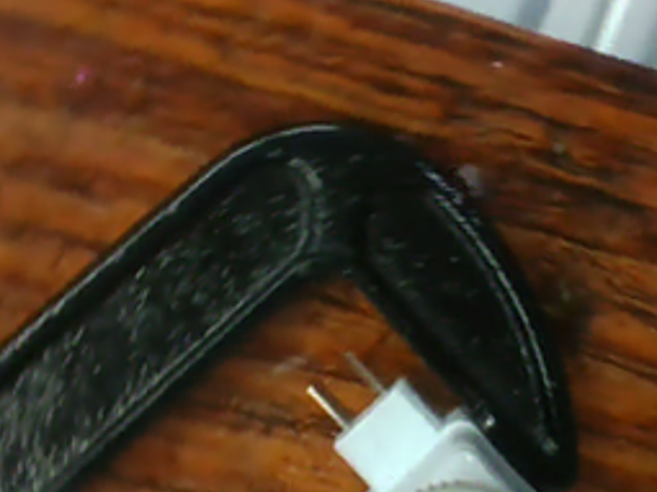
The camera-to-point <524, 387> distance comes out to 0.327 metres.
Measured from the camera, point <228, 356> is 0.352 metres away.
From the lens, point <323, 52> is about 0.342 metres away.
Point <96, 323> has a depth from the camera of 0.343 metres.
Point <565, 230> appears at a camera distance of 0.339 metres.
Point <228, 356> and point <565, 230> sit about 0.107 metres from each other.
